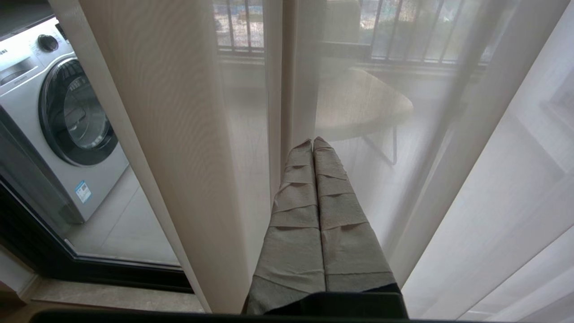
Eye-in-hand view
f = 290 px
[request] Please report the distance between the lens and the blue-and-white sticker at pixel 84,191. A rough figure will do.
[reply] The camera is 124 centimeters from the blue-and-white sticker at pixel 84,191.
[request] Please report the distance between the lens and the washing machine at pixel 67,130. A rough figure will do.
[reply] The camera is 111 centimeters from the washing machine at pixel 67,130.
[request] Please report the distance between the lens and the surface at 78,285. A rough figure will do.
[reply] The camera is 109 centimeters from the surface at 78,285.
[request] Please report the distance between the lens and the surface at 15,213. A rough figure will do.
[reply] The camera is 90 centimeters from the surface at 15,213.
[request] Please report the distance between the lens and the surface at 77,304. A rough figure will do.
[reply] The camera is 104 centimeters from the surface at 77,304.
